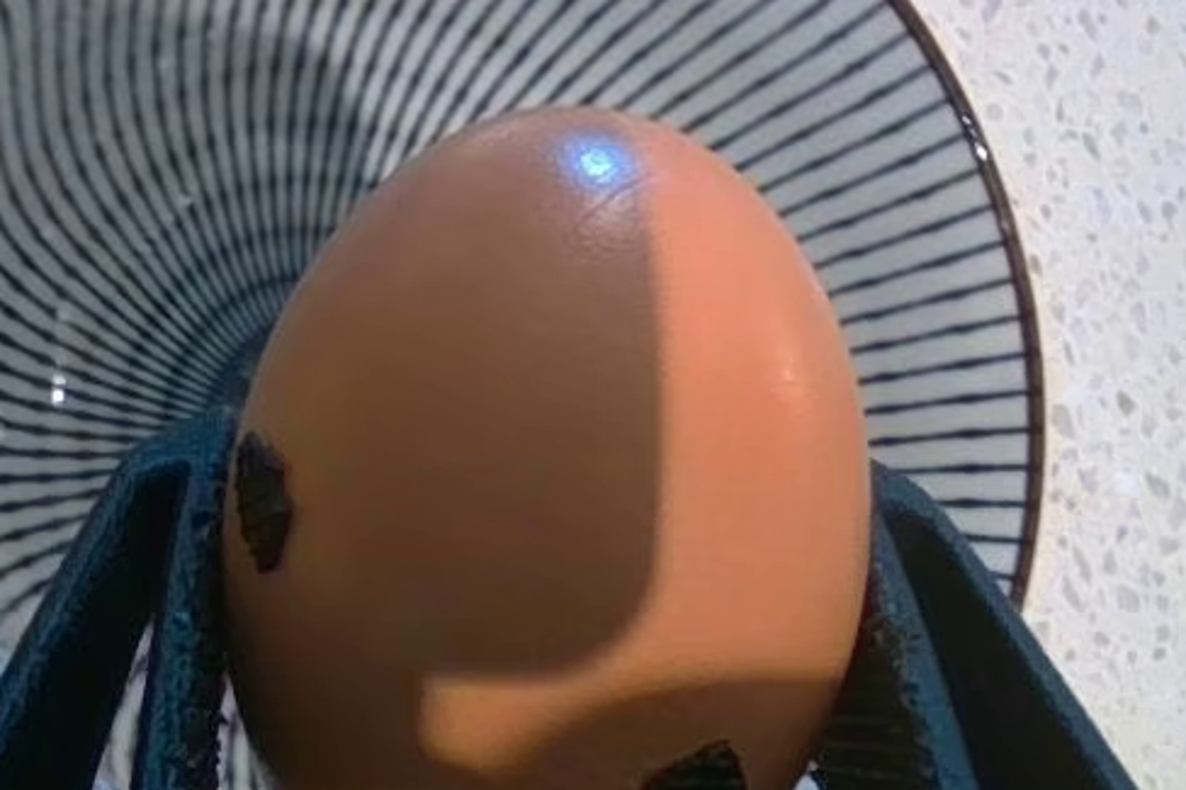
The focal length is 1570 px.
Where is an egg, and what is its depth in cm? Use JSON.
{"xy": [550, 460], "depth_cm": 8.9}
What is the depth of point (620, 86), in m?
0.170
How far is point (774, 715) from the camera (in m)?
0.095
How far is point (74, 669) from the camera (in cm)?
9.7
